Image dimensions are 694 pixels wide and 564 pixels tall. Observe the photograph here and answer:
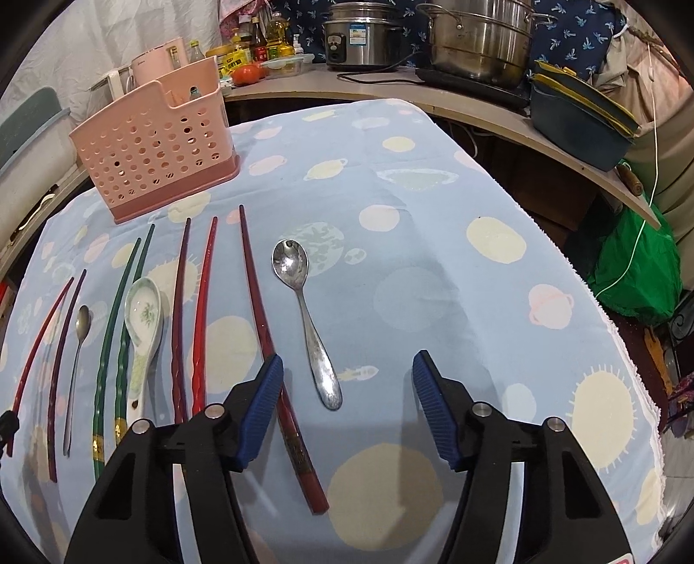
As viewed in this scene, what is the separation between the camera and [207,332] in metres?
0.15

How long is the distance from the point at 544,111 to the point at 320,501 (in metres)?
0.59

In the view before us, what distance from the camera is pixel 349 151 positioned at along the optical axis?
25.8 centimetres

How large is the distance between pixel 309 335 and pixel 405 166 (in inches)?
7.25

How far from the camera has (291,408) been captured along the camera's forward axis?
0.401ft

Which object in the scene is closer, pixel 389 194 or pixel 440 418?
pixel 440 418

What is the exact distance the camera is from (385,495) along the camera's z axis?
94mm

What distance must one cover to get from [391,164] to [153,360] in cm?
25.8

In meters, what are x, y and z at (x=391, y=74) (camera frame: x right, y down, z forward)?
(0.129, -0.657, 0.609)

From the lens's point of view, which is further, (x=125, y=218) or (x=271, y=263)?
(x=125, y=218)

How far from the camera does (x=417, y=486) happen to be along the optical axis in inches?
3.73

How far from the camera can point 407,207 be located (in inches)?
7.81

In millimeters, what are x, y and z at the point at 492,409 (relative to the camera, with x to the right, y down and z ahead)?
(47, 38, 73)

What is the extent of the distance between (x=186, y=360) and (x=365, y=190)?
0.616 feet

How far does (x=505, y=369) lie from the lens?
12.0 centimetres

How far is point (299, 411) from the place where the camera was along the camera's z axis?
122 millimetres

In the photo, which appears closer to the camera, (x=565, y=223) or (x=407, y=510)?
(x=407, y=510)

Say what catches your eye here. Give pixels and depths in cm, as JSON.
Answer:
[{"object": "dark red chopstick", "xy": [260, 313], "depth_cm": 15.6}, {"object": "steel spoon", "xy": [302, 313], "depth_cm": 15.5}]
